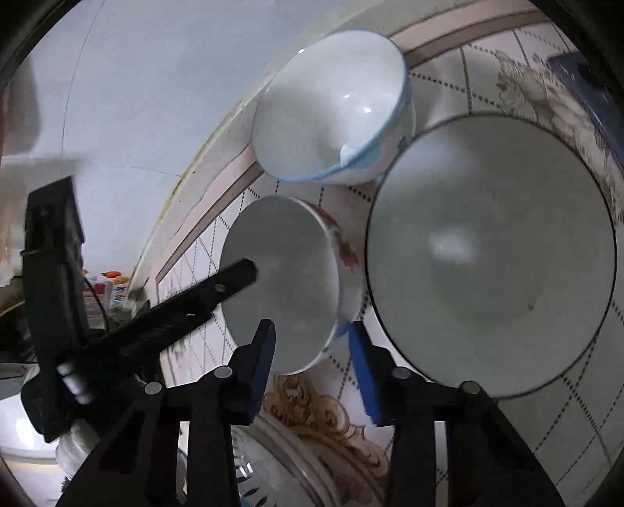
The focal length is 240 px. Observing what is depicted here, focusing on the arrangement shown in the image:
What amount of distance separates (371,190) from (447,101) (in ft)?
0.29

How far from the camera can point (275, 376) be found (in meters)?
0.22

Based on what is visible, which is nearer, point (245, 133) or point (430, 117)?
point (430, 117)

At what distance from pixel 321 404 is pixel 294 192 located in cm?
18.7

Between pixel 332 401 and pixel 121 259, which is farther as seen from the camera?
pixel 121 259

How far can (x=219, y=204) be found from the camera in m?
0.29

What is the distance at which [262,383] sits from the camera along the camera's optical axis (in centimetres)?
7.9

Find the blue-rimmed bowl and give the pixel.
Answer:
(332, 109)

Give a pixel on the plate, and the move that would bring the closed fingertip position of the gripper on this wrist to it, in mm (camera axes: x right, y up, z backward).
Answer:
[491, 254], offset (101, 42, 21)

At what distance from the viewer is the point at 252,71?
180mm

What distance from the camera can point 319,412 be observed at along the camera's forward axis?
0.605 feet

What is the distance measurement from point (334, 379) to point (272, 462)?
0.10 meters

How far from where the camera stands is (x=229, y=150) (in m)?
0.26

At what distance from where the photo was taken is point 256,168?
24.1 centimetres

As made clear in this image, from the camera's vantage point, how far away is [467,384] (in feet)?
0.20

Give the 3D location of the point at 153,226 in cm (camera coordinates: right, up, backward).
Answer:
(-30.5, 7.3, -38.9)

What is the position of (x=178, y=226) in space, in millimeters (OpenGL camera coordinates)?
(-238, 67, -381)

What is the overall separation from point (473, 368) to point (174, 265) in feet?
1.53

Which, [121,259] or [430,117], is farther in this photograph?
[121,259]
